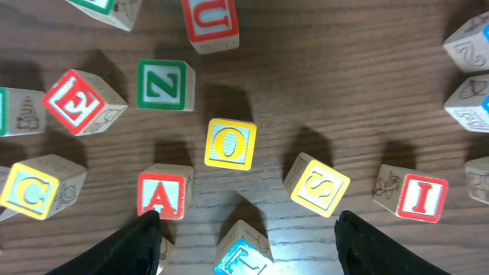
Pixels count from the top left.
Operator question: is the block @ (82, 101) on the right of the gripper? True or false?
false
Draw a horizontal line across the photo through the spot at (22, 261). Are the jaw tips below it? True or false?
False.
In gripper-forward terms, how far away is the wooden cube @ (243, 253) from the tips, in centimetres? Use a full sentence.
Moving straight along its axis, the tool tip reaches the level of the wooden cube @ (243, 253) after 4.0cm.
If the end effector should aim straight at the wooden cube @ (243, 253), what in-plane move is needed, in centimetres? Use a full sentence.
The lateral and vertical move bringing the gripper in line with the wooden cube @ (243, 253) is 0.1cm to the left and 6.6cm down.
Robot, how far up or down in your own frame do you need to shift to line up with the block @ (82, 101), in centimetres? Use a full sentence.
To bring the jaws onto the block @ (82, 101) vertically in the wrist view, the gripper should travel 2.6cm up.
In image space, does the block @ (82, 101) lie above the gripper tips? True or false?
True.
